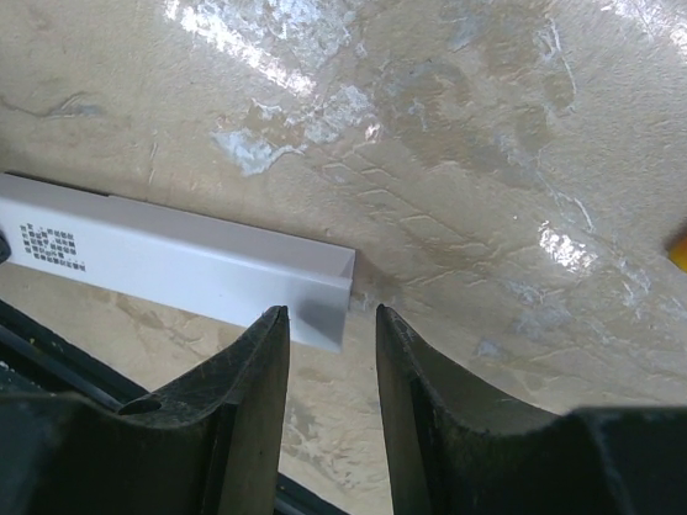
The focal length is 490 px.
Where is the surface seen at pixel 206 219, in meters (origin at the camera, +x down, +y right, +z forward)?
(-0.014, -0.050, 0.176)

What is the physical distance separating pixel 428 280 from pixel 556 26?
8.5cm

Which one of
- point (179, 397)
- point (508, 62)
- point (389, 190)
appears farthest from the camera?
point (389, 190)

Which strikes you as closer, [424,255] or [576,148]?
[576,148]

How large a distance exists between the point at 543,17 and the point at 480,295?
0.086 m

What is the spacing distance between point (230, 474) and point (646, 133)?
13.5 cm

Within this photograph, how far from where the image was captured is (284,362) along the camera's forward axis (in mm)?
134

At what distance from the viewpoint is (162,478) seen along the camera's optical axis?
0.049 m

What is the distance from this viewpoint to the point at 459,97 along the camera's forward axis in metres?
0.142

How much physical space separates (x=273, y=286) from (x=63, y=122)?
0.349 ft

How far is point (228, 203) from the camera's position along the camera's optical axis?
17.8 centimetres

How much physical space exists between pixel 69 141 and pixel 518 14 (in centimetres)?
16.3

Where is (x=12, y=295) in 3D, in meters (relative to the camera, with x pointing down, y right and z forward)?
(0.018, -0.162, 0.232)

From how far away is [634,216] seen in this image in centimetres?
14.3

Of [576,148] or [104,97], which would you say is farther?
[104,97]

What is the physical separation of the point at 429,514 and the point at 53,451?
0.051 m

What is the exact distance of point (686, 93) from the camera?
127mm

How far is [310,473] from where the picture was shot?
0.232m

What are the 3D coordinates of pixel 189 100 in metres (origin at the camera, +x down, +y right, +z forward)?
(-0.054, -0.053, 0.164)

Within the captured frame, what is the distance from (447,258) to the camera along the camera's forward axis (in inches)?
6.49

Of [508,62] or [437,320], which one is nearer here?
[508,62]

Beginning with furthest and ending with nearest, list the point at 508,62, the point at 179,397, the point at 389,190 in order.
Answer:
the point at 389,190 → the point at 508,62 → the point at 179,397

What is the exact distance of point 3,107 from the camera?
0.609 feet
